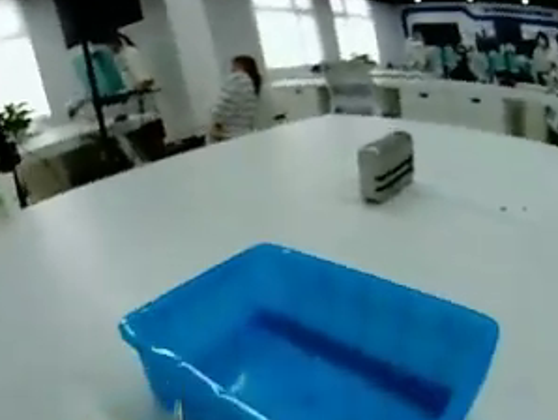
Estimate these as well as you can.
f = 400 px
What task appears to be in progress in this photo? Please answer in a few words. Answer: Possibly placing an object into a bin
Find the depth of the spot at 321,357. [centimetres] Answer: Approx. 23.0 centimeters
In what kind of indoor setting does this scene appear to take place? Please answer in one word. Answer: Office
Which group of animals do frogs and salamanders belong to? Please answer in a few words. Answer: The amphibians
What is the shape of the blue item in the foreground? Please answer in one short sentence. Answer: It is a rectangular, open-topped shape with rounded corners.
What distance separates the spot at pixel 264,171 from the spot at pixel 304,98 (centimetres)? Answer: Approx. 281.9 centimeters
